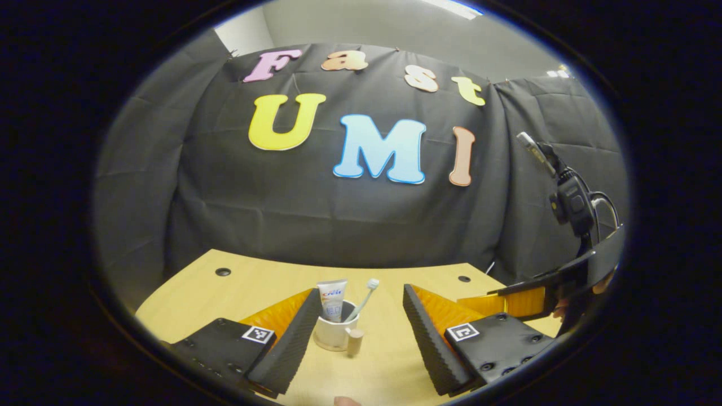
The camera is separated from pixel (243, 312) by 29.9 centimeters.
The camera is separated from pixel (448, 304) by 9.6 centimeters.
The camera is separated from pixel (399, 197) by 79.6 centimeters.
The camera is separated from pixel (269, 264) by 59.9 centimeters.
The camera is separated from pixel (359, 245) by 81.2 centimeters.
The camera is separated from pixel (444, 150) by 79.5 centimeters.
